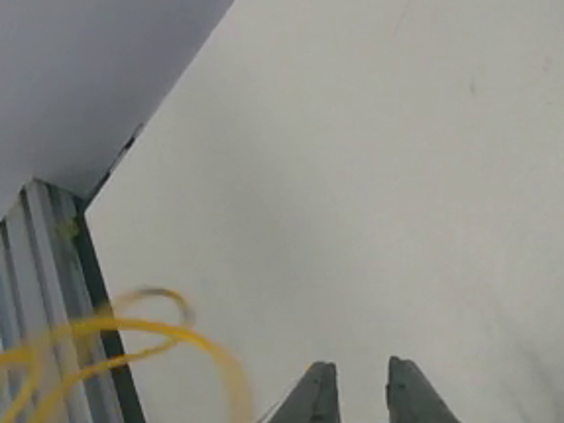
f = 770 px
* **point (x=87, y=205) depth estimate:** 20.7 inches
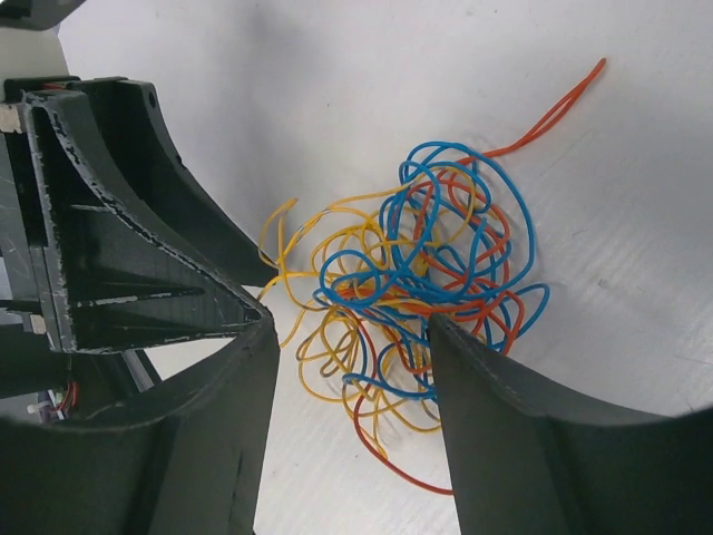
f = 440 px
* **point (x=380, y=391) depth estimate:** 8.5 inches
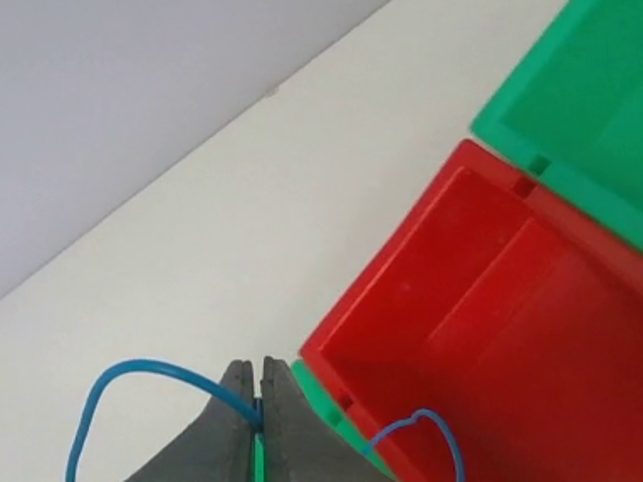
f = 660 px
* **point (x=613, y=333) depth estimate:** 11.5 inches
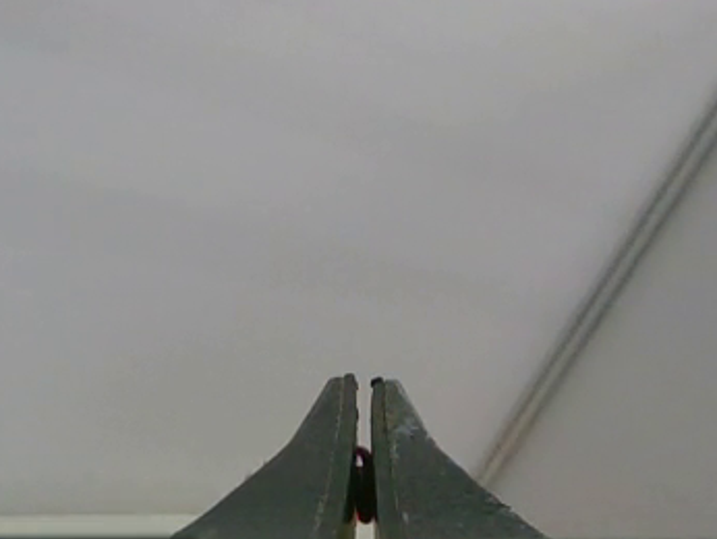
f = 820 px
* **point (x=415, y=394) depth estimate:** 42.1 inches
